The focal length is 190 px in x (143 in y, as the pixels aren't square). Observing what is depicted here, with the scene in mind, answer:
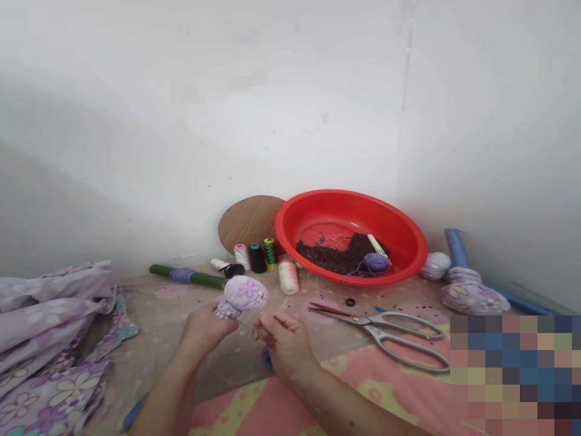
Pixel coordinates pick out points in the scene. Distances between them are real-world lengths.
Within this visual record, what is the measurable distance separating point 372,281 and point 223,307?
31.5 centimetres

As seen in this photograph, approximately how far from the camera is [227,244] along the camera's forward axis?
0.571 m

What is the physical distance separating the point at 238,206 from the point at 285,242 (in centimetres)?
20.2

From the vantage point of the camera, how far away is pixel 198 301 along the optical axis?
45.2cm

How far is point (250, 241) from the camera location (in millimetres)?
602

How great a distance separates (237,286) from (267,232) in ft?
1.092

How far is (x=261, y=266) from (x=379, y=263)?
1.045ft

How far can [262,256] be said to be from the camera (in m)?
0.580

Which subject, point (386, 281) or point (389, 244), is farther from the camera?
point (389, 244)

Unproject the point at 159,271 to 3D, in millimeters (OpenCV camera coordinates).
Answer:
(-410, 223, 543)

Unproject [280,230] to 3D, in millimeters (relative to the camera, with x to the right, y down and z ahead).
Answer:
(-30, 43, 502)

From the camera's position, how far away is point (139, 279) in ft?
1.730

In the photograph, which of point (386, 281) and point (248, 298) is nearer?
point (248, 298)

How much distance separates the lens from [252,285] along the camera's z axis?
1.036ft

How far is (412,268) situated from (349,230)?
0.855ft

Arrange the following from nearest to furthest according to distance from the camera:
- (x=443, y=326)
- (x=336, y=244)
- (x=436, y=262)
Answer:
(x=443, y=326), (x=436, y=262), (x=336, y=244)

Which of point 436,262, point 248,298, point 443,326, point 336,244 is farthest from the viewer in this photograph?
point 336,244

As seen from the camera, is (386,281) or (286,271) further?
(286,271)

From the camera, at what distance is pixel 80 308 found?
30.2cm

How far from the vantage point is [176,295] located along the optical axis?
47.6 cm

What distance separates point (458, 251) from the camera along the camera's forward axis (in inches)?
20.36

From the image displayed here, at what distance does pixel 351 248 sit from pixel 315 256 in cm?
13.4

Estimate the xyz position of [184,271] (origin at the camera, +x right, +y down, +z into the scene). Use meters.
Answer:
(-0.309, 0.209, 0.517)
